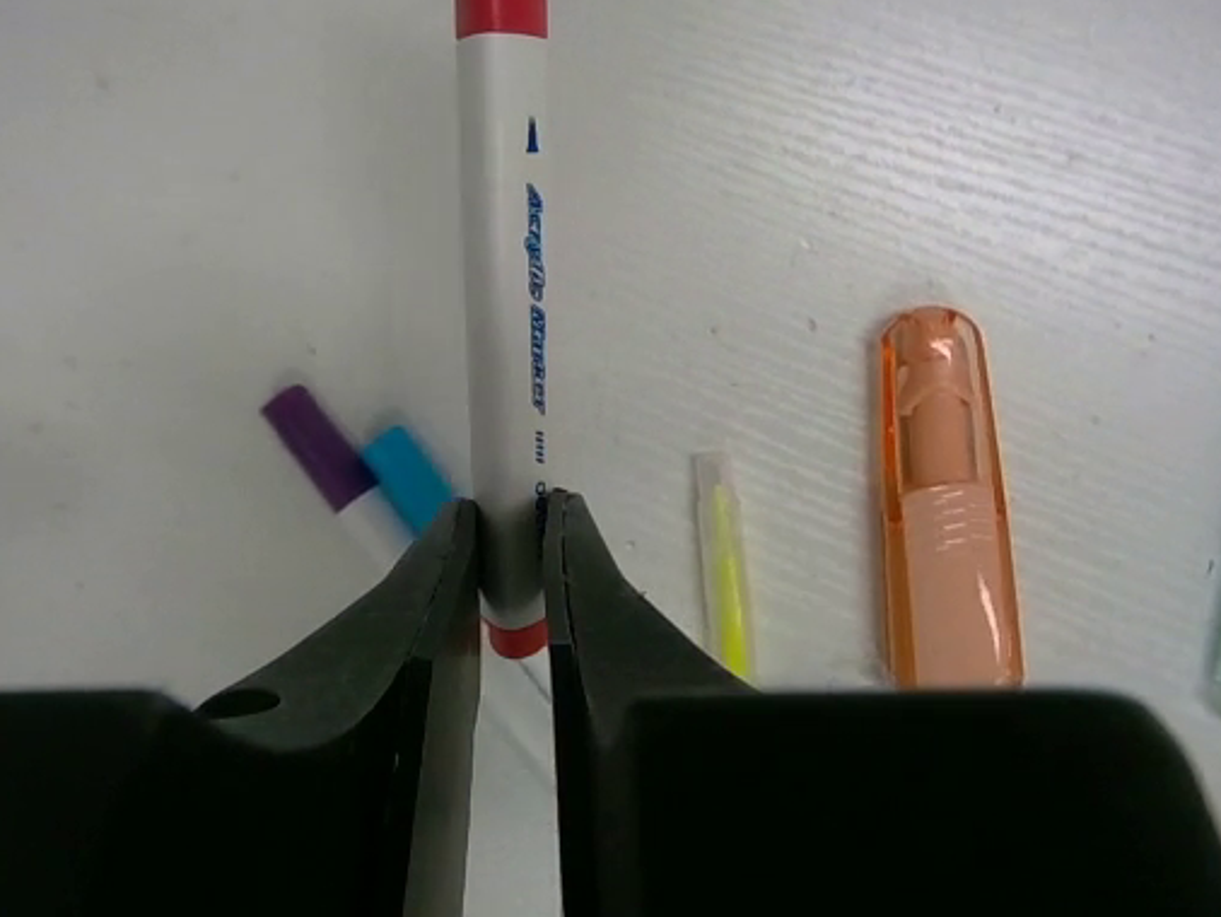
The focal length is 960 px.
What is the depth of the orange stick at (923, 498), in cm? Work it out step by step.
Physical size ~ 2.6 cm
Edges: (875, 502), (1005, 493)
Apparent size = sqrt((1005 - 875)**2 + (502 - 493)**2) = 130 px
Distance from the camera = focal length * physical size / apparent size = 960 * 2.6 / 130 = 19.2 cm
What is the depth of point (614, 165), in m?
0.211
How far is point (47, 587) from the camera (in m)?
0.238
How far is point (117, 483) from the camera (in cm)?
23.3
